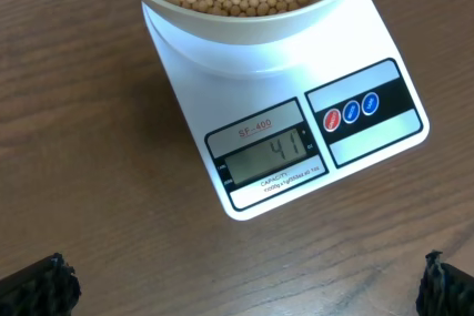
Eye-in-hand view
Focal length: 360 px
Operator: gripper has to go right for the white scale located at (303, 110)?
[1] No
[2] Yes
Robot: [2]
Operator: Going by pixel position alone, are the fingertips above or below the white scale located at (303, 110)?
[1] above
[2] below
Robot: [2]
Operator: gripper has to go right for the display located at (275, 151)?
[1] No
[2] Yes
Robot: [2]
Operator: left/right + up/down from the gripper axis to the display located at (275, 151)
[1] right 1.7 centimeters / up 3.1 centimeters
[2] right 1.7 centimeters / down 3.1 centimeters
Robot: [2]
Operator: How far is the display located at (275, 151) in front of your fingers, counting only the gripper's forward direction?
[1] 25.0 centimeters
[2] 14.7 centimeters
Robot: [2]
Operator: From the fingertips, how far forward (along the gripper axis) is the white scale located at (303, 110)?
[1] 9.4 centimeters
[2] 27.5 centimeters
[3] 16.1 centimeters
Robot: [3]
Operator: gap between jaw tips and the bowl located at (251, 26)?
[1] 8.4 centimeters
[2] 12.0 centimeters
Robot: [2]
